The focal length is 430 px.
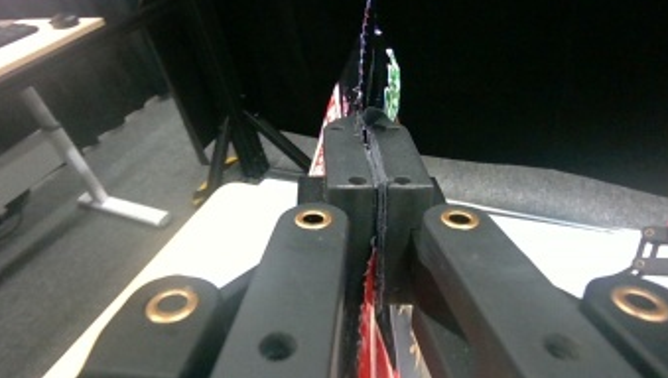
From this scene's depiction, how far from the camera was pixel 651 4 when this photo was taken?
660 mm

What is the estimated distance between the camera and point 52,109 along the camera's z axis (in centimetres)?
206.0

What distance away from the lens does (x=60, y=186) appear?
2.07 metres

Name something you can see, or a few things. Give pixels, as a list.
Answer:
- snack bag (365,56)

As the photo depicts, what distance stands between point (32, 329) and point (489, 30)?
159.1cm

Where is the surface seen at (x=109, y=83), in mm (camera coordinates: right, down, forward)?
(-1222, -574, 2300)

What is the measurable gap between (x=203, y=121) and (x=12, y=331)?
0.92 meters

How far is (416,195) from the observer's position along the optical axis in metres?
0.09

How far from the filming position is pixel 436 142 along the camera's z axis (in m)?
1.02

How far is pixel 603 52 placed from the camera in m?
0.73

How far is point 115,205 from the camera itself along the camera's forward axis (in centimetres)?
177.0

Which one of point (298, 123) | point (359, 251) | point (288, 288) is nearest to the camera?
point (288, 288)

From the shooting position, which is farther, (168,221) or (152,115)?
(152,115)

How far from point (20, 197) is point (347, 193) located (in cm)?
235.8

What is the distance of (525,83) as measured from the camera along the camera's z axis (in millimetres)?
829

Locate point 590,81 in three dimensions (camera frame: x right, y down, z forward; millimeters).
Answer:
(468, -196, 769)

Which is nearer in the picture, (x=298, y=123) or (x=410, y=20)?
(x=410, y=20)

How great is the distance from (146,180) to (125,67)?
82.5 cm
